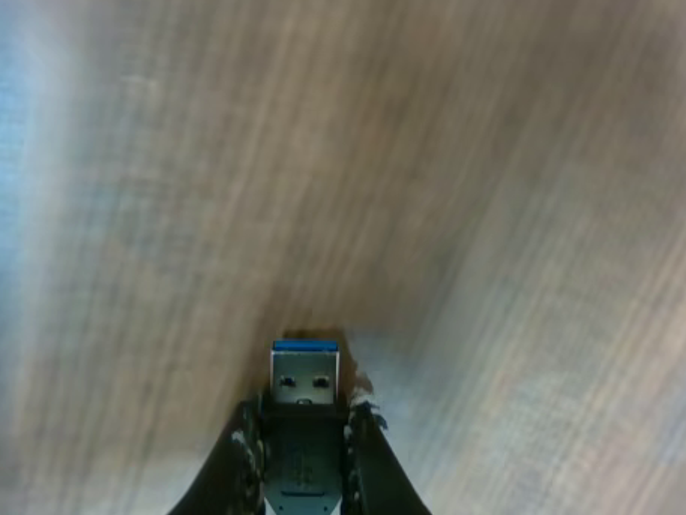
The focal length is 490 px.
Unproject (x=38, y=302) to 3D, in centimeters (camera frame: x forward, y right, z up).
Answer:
(8.1, -5.3, -0.8)

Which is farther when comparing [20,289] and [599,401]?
[599,401]

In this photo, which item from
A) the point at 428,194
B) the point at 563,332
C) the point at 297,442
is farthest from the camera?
the point at 563,332

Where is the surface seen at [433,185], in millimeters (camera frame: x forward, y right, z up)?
(96, 17, 14)

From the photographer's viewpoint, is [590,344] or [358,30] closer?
[358,30]

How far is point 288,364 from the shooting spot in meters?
0.092

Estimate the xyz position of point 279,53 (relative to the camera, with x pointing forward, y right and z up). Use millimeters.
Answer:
(81, -11, 34)

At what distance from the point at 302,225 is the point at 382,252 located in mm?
17

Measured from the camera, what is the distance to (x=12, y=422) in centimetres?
8.6

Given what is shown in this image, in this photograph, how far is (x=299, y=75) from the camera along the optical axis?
0.083 meters

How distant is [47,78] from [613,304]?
124 millimetres

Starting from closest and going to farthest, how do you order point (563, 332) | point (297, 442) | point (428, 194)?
point (297, 442)
point (428, 194)
point (563, 332)

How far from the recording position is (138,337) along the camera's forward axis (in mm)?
88

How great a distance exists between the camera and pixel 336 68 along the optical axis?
84 mm

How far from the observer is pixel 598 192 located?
107 millimetres

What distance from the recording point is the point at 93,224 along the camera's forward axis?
8.0cm

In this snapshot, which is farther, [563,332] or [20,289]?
[563,332]

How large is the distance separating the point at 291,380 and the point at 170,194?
4.1cm

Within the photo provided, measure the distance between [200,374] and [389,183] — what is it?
0.170 ft

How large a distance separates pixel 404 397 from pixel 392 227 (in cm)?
3.9

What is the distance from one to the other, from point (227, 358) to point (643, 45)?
0.337 ft

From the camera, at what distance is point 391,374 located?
10.6 cm

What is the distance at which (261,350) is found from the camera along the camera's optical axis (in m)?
0.095
